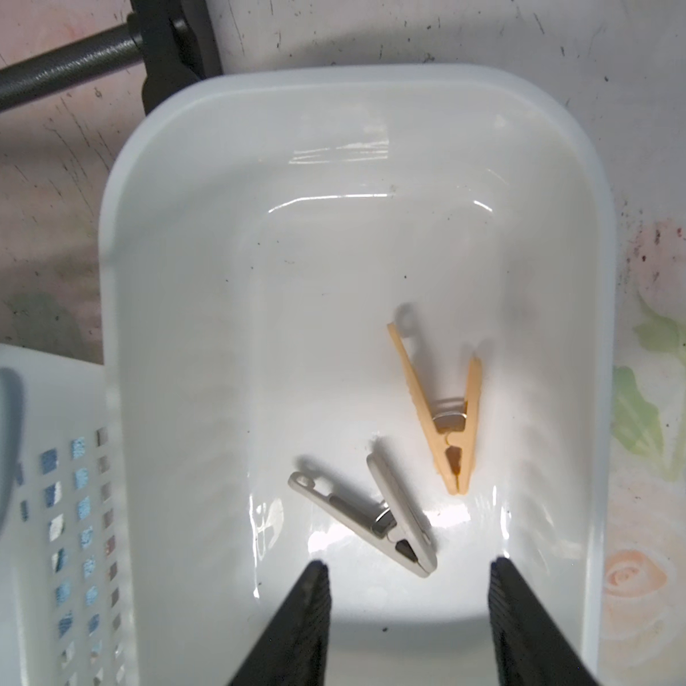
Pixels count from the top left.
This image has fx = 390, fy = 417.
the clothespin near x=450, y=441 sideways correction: right by 2cm
